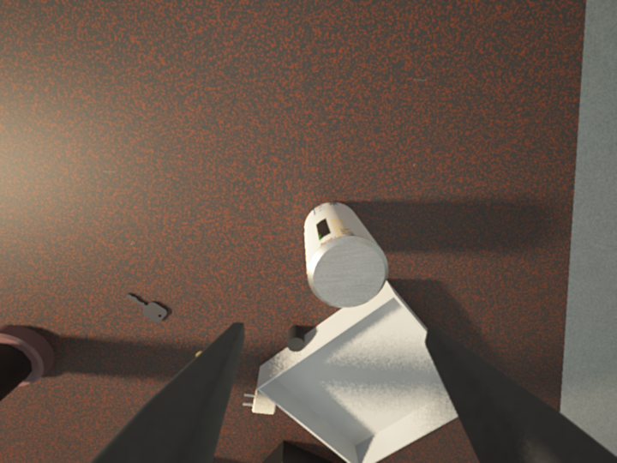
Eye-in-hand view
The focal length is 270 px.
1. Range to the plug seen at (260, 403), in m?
~0.397 m
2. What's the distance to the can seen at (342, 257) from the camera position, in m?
~0.210 m
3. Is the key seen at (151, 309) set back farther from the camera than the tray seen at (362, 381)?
no
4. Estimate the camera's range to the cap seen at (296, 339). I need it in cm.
~35.2 cm
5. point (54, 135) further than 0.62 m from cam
no
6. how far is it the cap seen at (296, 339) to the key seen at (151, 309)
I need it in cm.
~19.5 cm
